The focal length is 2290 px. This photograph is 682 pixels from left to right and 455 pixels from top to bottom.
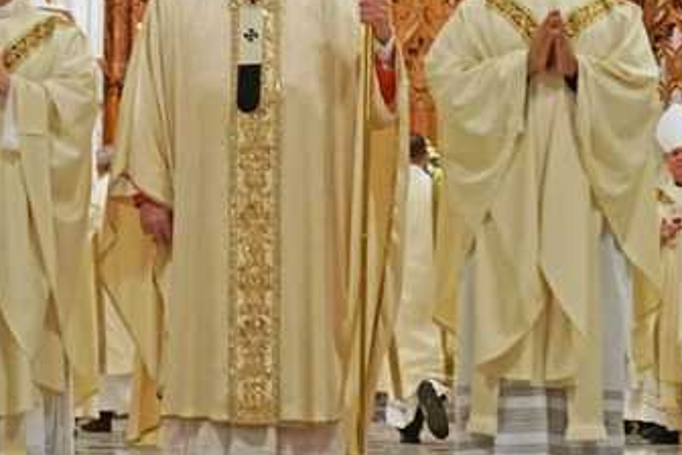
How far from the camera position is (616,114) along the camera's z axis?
6720 millimetres

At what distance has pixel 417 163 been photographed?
516 inches

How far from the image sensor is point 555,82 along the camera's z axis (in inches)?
265

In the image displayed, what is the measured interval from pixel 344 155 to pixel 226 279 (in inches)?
20.5

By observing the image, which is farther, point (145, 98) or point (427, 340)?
point (427, 340)

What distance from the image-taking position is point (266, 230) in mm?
6580

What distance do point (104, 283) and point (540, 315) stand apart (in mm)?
1311

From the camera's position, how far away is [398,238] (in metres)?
6.87

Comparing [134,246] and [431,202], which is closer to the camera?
[134,246]

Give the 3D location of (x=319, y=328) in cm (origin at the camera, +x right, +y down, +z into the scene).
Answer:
(-6, 29, 654)

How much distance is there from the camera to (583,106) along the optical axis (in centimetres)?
670

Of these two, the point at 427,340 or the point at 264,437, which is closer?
the point at 264,437

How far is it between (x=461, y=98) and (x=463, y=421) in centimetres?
95

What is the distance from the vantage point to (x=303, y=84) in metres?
6.66

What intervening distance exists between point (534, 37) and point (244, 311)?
1160 millimetres

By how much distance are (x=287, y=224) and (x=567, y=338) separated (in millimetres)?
862

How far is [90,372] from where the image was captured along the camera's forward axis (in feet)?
23.0

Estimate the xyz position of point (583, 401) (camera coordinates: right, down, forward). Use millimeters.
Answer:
(684, 489, 6498)

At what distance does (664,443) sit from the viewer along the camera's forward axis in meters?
12.8

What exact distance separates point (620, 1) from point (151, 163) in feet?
5.00

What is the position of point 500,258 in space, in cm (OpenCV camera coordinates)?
(46, 9, 668)
